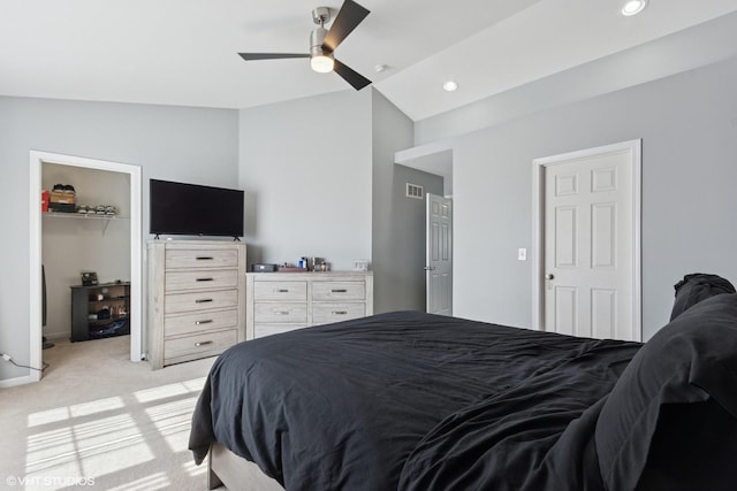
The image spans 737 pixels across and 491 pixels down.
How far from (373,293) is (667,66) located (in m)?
3.60

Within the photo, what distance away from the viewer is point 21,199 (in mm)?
3281

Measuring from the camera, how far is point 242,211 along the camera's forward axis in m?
4.50

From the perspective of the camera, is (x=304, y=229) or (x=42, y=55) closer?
(x=42, y=55)

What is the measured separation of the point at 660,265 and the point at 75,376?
5.12 meters

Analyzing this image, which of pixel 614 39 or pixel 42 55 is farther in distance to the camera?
pixel 614 39

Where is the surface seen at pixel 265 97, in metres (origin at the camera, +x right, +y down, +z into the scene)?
(-1.23, -1.77, 4.39)

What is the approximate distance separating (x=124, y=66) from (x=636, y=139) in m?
4.27

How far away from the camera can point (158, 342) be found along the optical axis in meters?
3.66

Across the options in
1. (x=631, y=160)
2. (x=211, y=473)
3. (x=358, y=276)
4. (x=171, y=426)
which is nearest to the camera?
(x=211, y=473)

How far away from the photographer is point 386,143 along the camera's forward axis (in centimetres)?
474

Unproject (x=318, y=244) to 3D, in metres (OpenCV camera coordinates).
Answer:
(-0.62, -0.01, 4.57)

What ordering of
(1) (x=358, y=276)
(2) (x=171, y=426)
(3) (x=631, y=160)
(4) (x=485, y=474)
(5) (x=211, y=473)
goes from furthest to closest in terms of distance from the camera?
(1) (x=358, y=276) > (3) (x=631, y=160) > (2) (x=171, y=426) > (5) (x=211, y=473) > (4) (x=485, y=474)

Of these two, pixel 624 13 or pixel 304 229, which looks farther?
pixel 304 229

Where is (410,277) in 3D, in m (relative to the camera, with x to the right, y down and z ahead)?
(0.59, 0.45, 5.12)

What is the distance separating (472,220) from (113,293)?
4914mm

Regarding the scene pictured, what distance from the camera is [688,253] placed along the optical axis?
2.69 metres

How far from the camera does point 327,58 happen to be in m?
2.57

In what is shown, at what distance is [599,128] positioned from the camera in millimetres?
3141

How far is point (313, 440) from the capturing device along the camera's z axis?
1090 mm

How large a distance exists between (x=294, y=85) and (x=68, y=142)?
2290 millimetres

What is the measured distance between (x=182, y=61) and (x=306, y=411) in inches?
129

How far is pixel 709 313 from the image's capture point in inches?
31.8
